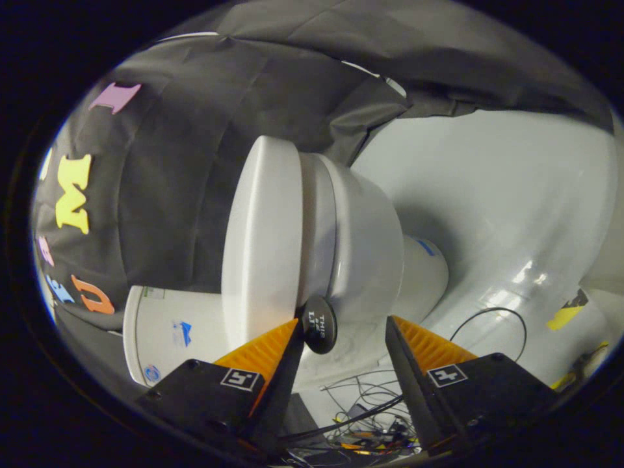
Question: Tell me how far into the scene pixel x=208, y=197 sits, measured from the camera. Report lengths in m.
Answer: 0.817 m

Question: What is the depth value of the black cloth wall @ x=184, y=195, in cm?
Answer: 75.4 cm

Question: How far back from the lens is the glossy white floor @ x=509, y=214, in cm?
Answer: 22.5 cm

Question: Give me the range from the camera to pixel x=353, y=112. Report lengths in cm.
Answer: 70.3 cm

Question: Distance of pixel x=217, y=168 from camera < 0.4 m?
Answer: no

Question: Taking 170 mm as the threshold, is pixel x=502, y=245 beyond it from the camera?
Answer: yes

